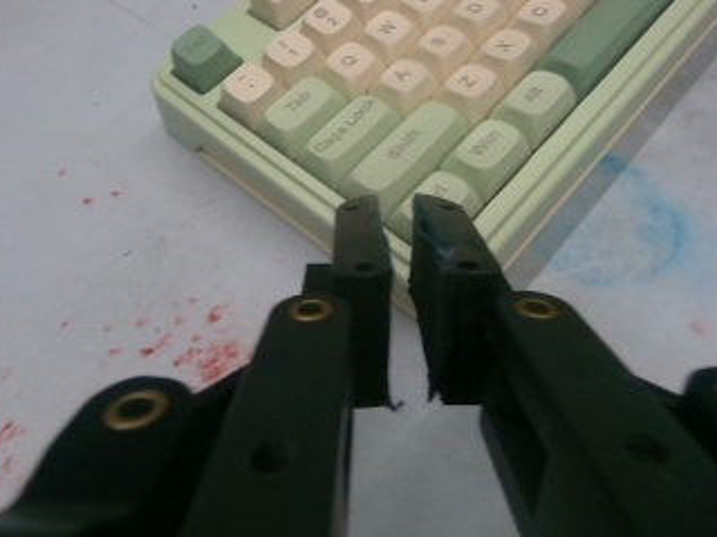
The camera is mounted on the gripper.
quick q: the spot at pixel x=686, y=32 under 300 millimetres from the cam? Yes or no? Yes
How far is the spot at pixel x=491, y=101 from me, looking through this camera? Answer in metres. Around 0.147 metres.
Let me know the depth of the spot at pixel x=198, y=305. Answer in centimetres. Roughly 16.4 centimetres from the viewpoint.
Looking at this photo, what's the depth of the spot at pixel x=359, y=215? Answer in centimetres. Somewhere near 10.5 centimetres.
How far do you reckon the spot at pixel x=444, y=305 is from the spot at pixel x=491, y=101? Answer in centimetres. About 8.8 centimetres apart.
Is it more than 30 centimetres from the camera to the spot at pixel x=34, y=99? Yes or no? No
